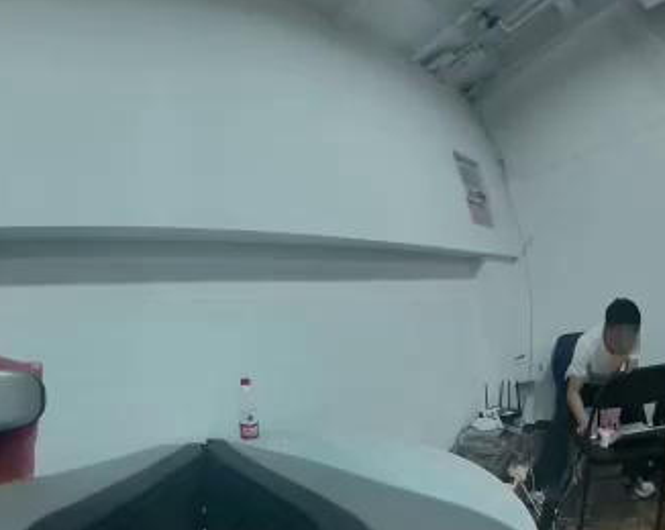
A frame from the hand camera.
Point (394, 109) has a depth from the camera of 79.8 in.
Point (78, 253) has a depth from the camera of 31.2 in.
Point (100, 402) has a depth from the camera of 28.8 in.
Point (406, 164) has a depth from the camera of 75.0 in.
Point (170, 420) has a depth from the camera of 34.2 in.
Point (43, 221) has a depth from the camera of 24.3 in.
